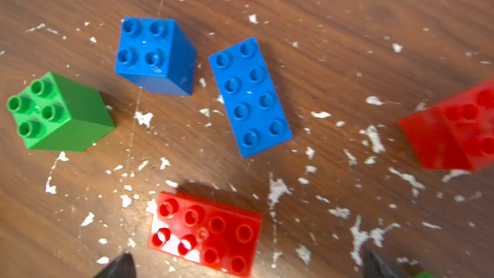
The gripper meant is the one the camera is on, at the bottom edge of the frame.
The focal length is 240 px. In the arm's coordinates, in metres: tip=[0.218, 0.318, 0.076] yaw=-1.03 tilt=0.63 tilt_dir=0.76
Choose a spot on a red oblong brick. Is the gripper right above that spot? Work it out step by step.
Red oblong brick: at (204, 234)
Spot straight below the gripper: (253, 240)
Error right in the picture: about -0.029 m
Error up in the picture: about 0.001 m
Picture right, in the arm's axes = (cos(yaw), sin(yaw)) = (cos(-1.03), sin(-1.03)) = (0.515, -0.857)
Picture up, in the arm's axes = (-sin(yaw), cos(yaw)) = (0.857, 0.515)
Move = error right * picture right + error up * picture up = -0.029 * (0.515, -0.857) + 0.001 * (0.857, 0.515) = (-0.014, 0.025) m
Target = tip + move = (0.218, 0.318) + (-0.014, 0.025) = (0.204, 0.343) m
Length of the move = sqrt((-0.014)^2 + 0.025^2) = 0.029 m
Lined up (within 0.02 m)? 0.029 >= 0.02, so no
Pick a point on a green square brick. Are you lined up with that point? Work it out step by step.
Green square brick: at (58, 112)
Spot straight below the gripper: (253, 240)
Error right in the picture: about -0.110 m
Error up in the picture: about 0.066 m
Picture right, in the arm's axes = (cos(yaw), sin(yaw)) = (cos(-1.03), sin(-1.03)) = (0.515, -0.857)
Picture up, in the arm's axes = (-sin(yaw), cos(yaw)) = (0.857, 0.515)
Move = error right * picture right + error up * picture up = -0.110 * (0.515, -0.857) + 0.066 * (0.857, 0.515) = (0.000, 0.128) m
Target = tip + move = (0.218, 0.318) + (0.000, 0.128) = (0.218, 0.446) m
Length of the move = sqrt(0.000^2 + 0.128^2) = 0.128 m
Lined up (within 0.02 m)? 0.128 >= 0.02, so no
